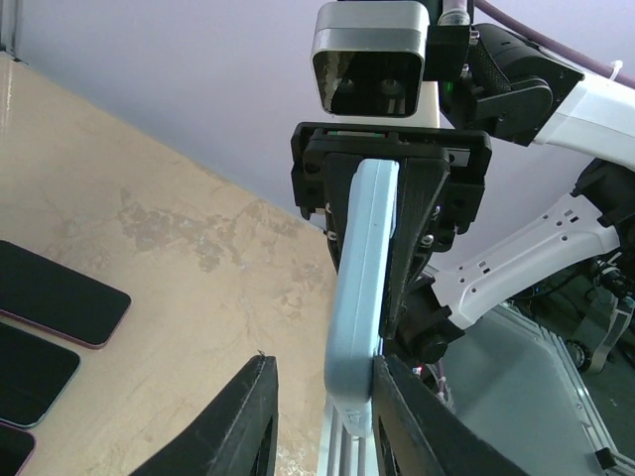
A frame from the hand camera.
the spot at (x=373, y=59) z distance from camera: 14 centimeters
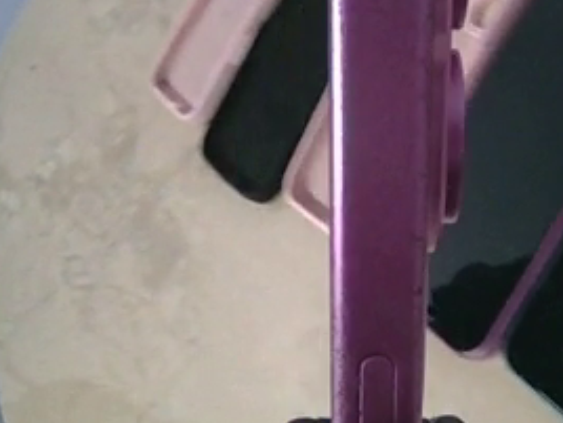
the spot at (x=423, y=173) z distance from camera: 6 centimeters
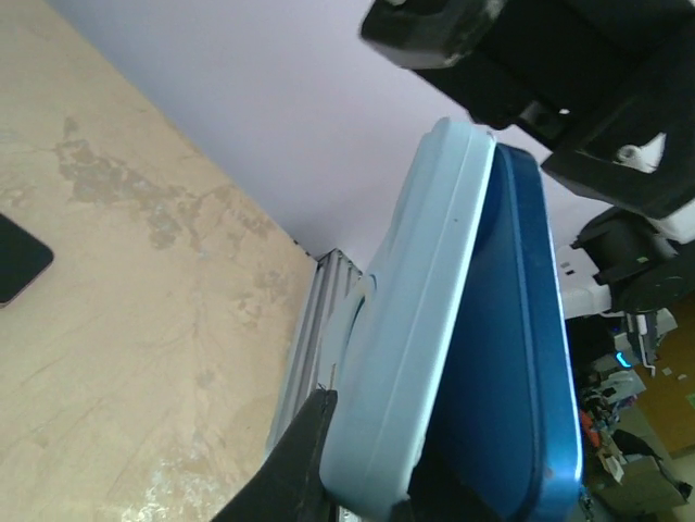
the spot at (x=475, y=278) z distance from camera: 8 centimeters
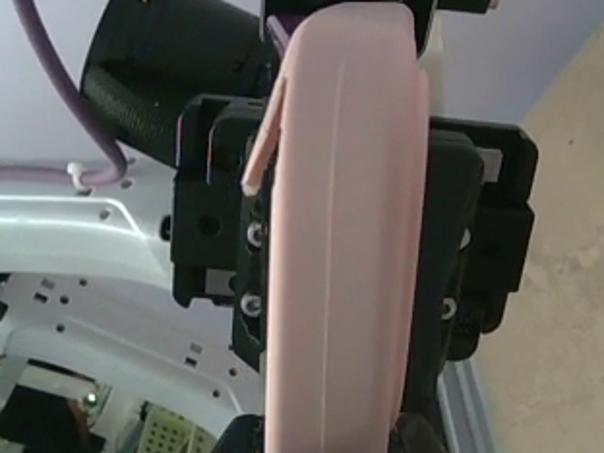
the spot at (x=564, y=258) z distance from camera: 56 centimeters
